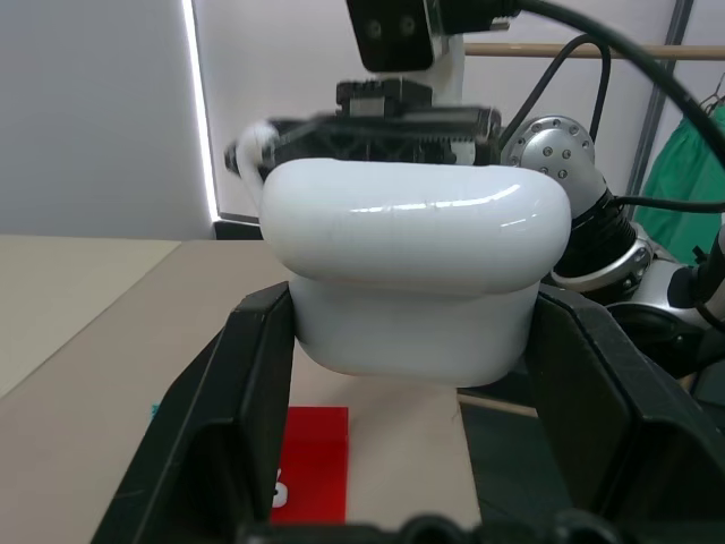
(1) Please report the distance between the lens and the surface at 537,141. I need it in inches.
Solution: 10.4
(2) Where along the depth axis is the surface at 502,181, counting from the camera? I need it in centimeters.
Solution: 7.6
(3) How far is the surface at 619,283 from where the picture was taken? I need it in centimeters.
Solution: 30.3
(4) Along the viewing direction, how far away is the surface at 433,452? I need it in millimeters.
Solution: 321
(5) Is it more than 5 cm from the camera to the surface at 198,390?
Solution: yes
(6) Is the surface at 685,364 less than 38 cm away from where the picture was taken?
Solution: yes
